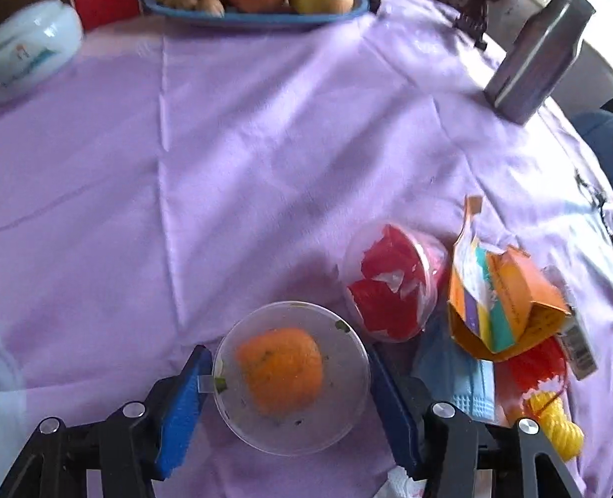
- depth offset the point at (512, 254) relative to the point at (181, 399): 84 mm
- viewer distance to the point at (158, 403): 71 mm
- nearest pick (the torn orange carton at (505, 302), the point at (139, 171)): the torn orange carton at (505, 302)
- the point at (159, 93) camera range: 202 mm
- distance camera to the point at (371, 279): 138 mm
